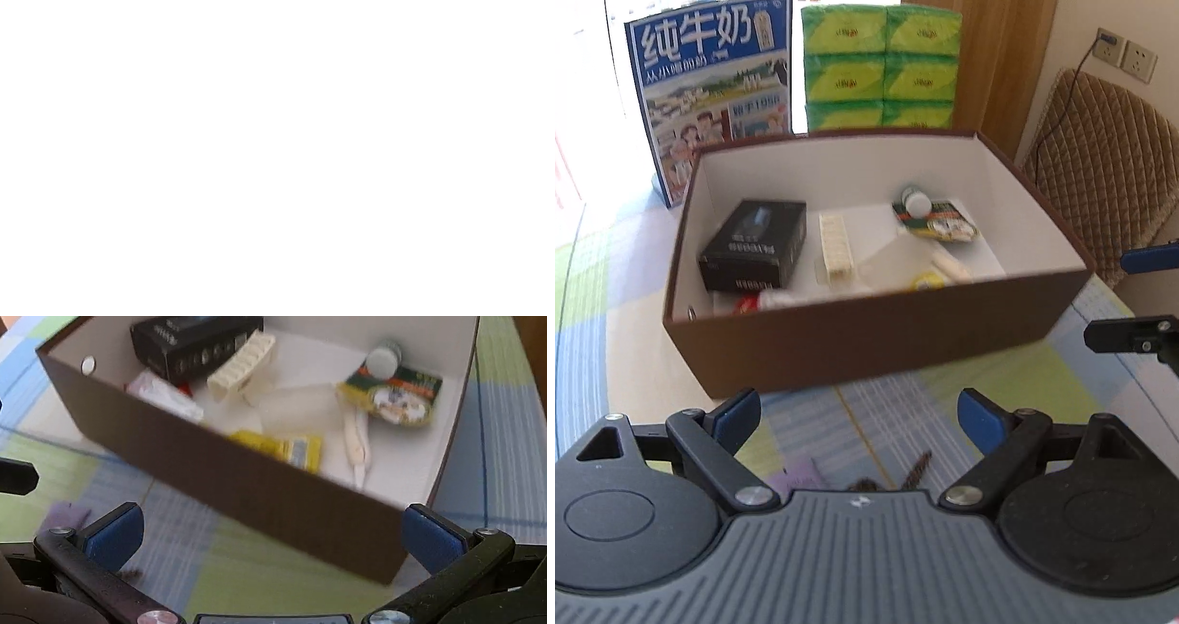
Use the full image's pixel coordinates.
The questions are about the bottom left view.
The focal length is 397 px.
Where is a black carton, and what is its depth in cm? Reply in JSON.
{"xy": [194, 336], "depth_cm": 40.1}
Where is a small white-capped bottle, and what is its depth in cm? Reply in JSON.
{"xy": [382, 356], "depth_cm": 39.5}
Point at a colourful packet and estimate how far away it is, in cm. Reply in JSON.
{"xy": [395, 397], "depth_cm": 37.6}
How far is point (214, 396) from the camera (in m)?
0.384
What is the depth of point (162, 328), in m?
0.410
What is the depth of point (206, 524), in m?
0.323
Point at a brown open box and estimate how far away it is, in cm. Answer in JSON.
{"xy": [220, 469], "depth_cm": 26.1}
